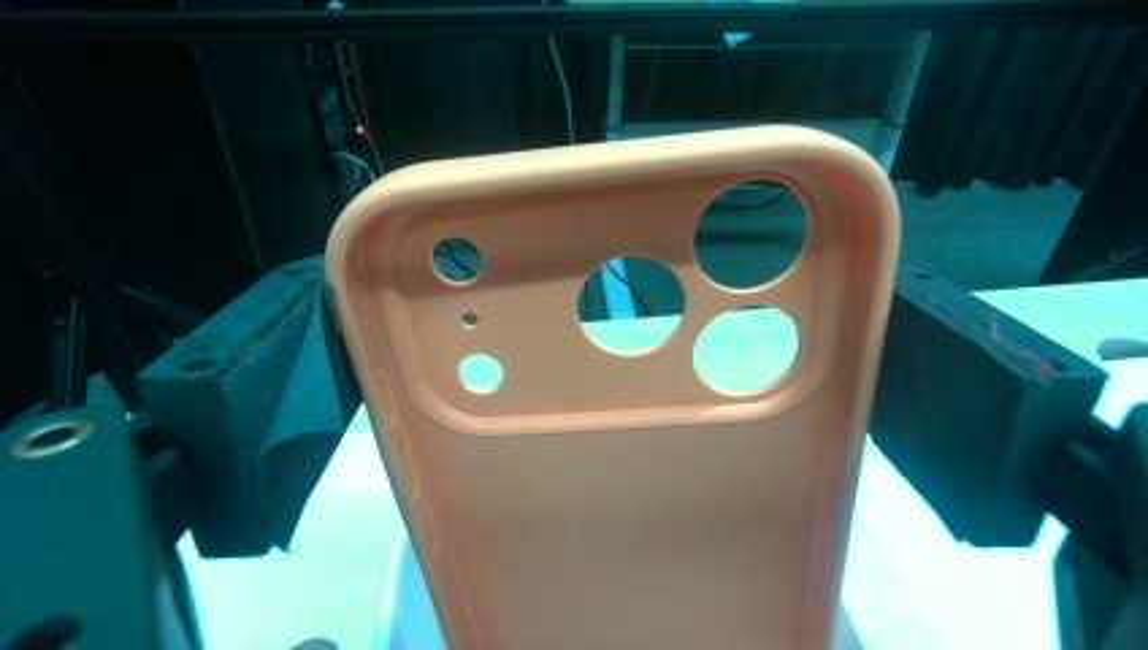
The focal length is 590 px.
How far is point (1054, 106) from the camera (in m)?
1.941
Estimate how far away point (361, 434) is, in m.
0.293
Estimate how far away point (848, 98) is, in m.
1.614
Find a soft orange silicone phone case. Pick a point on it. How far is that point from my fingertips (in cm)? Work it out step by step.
Where the fingertips would meet: pixel (601, 300), depth ≈ 10.8 cm
Soft orange silicone phone case: pixel (615, 407), depth ≈ 9.6 cm
Forward = object depth - fingertip depth = 9.6 - 10.8 = -1.2 cm
Right of the fingertips ≈ 0.2 cm
Down from the fingertips ≈ 1.8 cm
Total distance = √(forward² + right² + down²) = √((-1.2)² + 0.2² + 1.8²) = 2.2 cm
